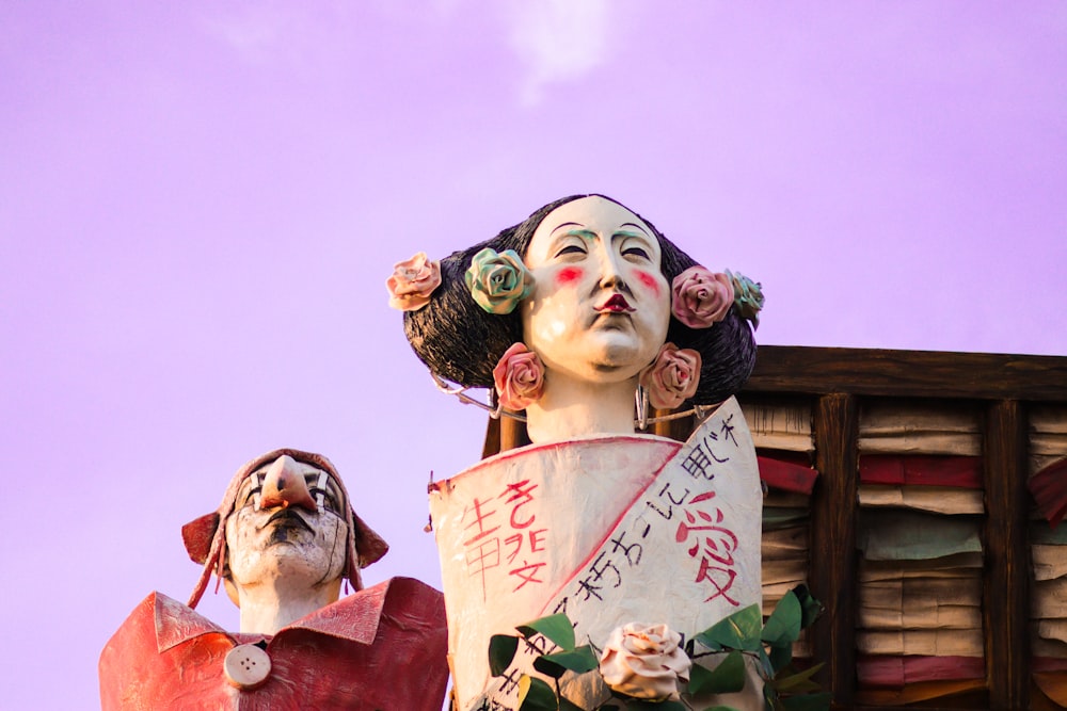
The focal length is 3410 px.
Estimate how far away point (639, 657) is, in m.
8.137
